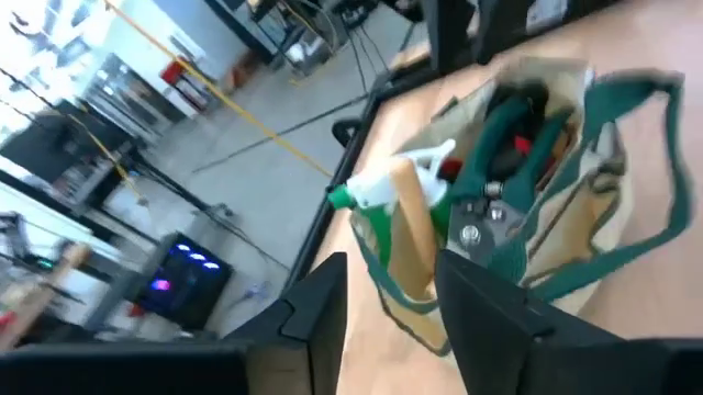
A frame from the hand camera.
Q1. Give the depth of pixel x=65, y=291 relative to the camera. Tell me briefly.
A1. Around 6.8 feet.

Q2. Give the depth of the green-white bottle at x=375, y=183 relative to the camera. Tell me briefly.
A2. Around 0.8 feet.

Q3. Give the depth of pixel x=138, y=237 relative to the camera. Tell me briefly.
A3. Around 9.7 feet.

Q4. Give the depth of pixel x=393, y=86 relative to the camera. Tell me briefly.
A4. Around 2.2 feet.

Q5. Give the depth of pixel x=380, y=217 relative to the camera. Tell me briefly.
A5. Around 0.8 feet.

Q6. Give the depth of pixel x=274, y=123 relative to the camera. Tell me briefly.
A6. Around 13.3 feet.

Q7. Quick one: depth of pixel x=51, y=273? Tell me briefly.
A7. It's 6.8 feet away.

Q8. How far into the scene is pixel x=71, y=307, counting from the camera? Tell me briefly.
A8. 6.9 feet or so.

